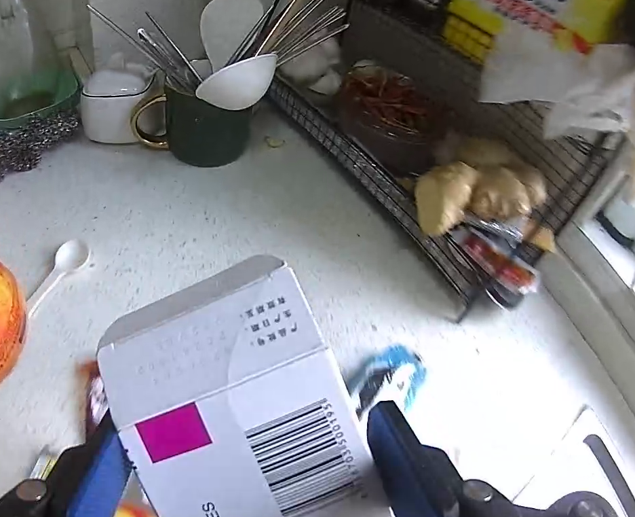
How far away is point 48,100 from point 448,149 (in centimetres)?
44.5

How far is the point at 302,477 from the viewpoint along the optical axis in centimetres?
8.3

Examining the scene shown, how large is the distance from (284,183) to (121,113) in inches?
7.01

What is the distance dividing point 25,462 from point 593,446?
0.457 meters

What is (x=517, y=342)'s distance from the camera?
0.345 m

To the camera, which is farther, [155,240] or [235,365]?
[155,240]

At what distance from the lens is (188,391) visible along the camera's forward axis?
84 millimetres

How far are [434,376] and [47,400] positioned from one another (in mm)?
281

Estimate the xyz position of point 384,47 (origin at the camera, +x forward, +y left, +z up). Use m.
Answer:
(0.441, -0.086, 0.249)

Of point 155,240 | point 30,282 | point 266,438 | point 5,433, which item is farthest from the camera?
point 155,240

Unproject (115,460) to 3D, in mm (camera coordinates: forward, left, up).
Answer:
(77, 45, -46)

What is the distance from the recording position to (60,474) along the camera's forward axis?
6.4 cm

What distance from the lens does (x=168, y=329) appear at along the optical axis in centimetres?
8.7

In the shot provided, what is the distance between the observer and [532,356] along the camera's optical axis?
0.338m

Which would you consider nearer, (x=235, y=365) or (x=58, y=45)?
(x=235, y=365)

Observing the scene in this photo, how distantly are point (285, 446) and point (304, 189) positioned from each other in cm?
33.8

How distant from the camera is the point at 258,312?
8.9cm

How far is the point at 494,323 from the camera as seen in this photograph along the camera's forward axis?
0.350m

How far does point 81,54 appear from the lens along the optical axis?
395 millimetres

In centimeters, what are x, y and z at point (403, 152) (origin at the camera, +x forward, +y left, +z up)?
(38.4, -8.5, 10.2)

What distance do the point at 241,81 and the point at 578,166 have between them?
31.3 centimetres

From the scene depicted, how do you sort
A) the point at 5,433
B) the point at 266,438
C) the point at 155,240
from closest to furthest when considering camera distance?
the point at 266,438 < the point at 5,433 < the point at 155,240
